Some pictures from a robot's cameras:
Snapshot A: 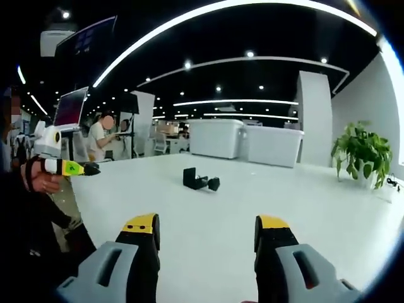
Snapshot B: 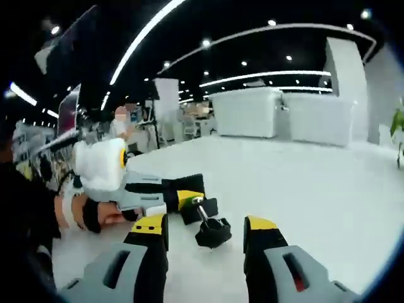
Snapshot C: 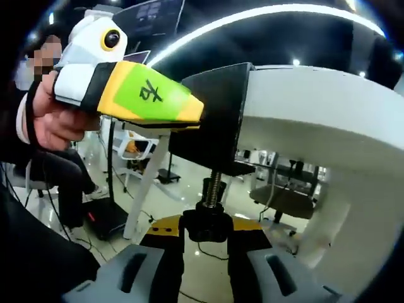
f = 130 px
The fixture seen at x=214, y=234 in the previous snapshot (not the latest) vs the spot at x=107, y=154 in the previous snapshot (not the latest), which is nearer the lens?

the fixture seen at x=214, y=234 in the previous snapshot (not the latest)

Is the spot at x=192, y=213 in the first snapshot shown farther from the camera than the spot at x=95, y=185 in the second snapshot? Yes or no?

yes

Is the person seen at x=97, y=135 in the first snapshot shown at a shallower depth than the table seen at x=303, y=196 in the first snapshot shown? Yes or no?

no

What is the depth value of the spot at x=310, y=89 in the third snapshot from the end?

about 2.010 metres

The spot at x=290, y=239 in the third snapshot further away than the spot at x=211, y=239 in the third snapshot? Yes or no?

yes

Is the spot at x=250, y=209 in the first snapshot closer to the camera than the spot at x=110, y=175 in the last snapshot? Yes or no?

yes

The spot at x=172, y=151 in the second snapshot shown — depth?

about 0.607 metres

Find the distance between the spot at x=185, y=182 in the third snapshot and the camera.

about 1.992 metres

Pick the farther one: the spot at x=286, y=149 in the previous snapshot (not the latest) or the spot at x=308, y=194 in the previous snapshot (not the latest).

the spot at x=286, y=149 in the previous snapshot (not the latest)

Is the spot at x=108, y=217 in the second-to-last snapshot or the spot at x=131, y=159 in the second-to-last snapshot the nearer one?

the spot at x=108, y=217 in the second-to-last snapshot

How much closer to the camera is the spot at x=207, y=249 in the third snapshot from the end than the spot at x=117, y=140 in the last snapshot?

1.078 metres

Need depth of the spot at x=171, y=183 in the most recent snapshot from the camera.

about 1.819 metres

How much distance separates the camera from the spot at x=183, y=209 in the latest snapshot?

about 1.225 metres

